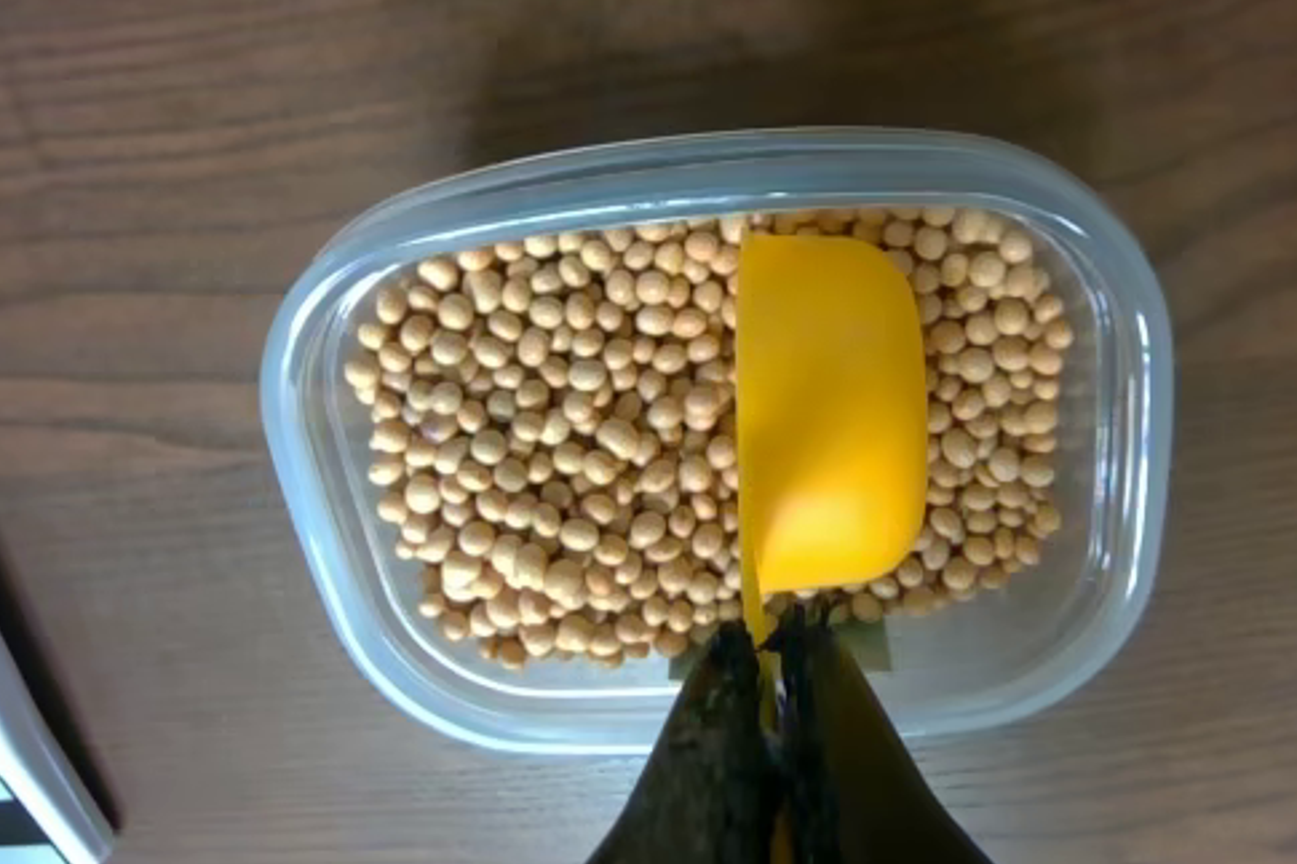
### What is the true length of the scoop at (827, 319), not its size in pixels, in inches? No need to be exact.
2 in

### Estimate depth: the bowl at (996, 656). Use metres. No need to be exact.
0.18 m

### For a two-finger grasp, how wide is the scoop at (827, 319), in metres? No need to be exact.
0.03 m

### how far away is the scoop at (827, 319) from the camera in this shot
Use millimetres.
139 mm

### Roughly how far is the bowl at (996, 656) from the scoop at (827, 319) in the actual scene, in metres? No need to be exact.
0.09 m

